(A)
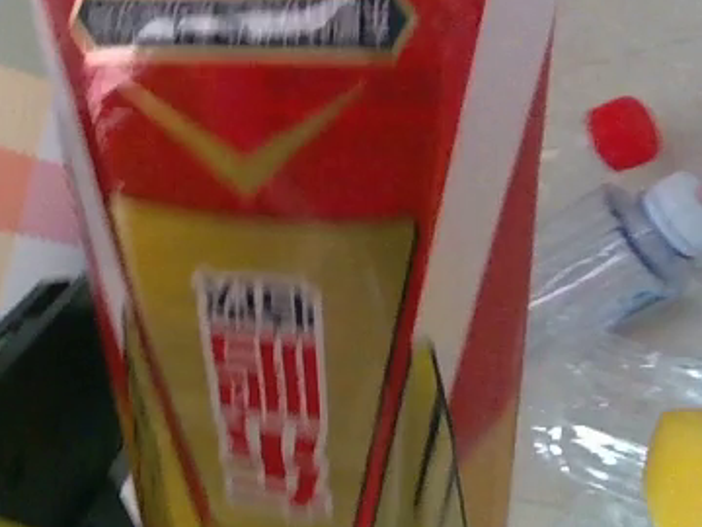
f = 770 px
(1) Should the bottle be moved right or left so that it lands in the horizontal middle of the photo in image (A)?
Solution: Left
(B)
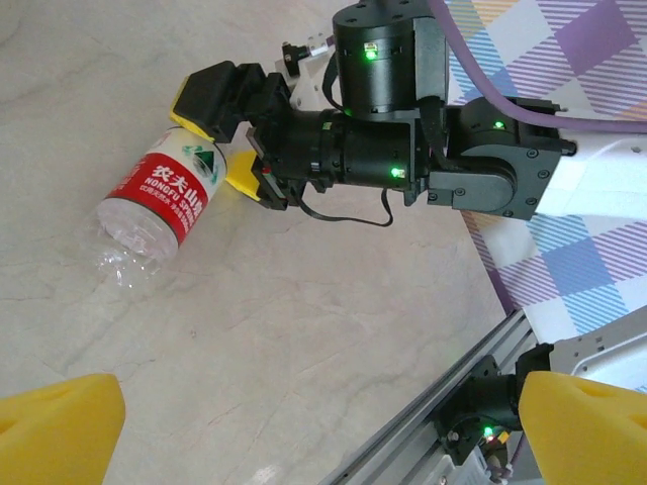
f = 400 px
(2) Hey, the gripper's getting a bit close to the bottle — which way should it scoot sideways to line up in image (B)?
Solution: Left
